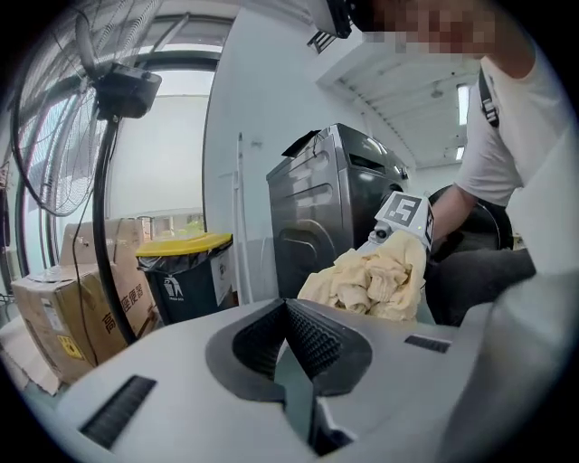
- estimated depth of pixel <314, 114> (cm): 111.2
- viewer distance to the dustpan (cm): dustpan not found
- pixel <251, 222> z distance from camera (cm): 88.3
